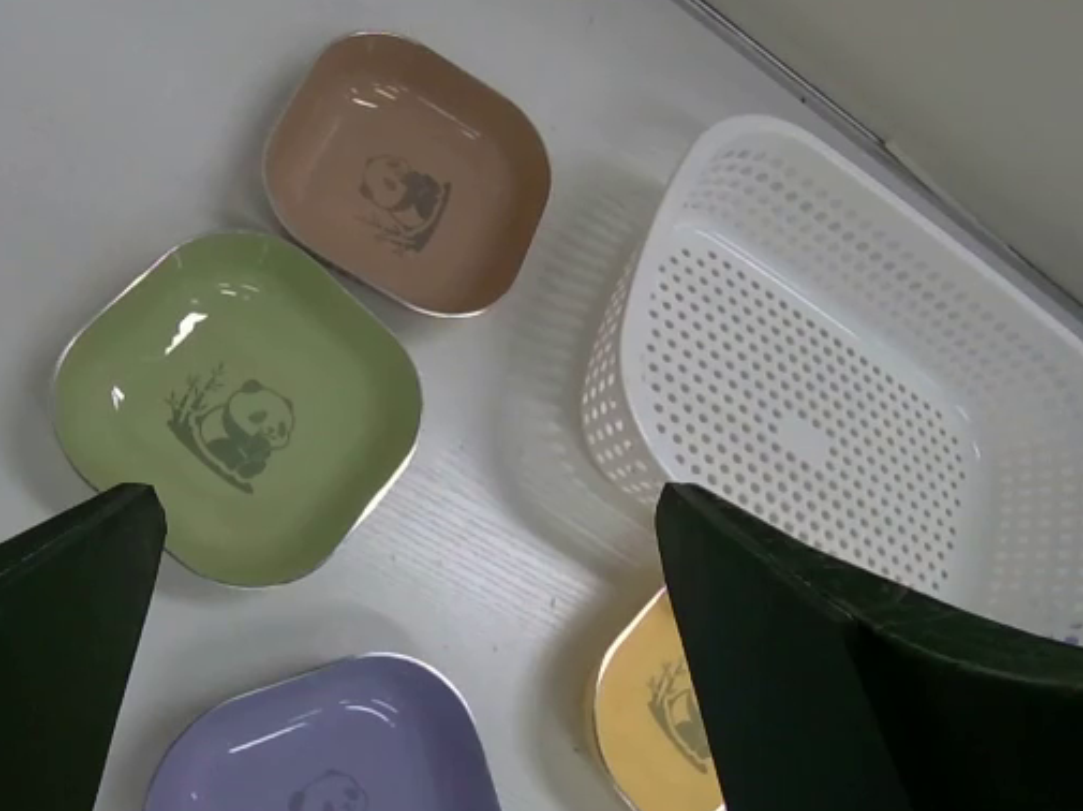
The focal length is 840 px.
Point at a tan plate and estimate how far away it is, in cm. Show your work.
Location: (406, 172)
Endpoints: (292, 103), (528, 245)
Size in pixels = √((528 - 292)² + (245 - 103)²) = 275 px
True size ≈ 14.3 cm
Distance from the camera = focal length · true size / size in pixels = 840 · 14.3 / 275 = 43.7 cm
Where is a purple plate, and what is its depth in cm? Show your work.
Location: (335, 788)
Endpoints: (153, 783), (492, 783)
Size in pixels = 492 - 153 = 339 px
True size ≈ 14.3 cm
Distance from the camera = focal length · true size / size in pixels = 840 · 14.3 / 339 = 35.4 cm
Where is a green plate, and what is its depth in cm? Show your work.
Location: (234, 385)
Endpoints: (123, 297), (358, 520)
Size in pixels = √((358 - 123)² + (520 - 297)²) = 324 px
True size ≈ 14.3 cm
Distance from the camera = focal length · true size / size in pixels = 840 · 14.3 / 324 = 37.1 cm
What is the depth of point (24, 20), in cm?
40.7
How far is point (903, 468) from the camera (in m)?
0.545
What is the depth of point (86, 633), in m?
0.120
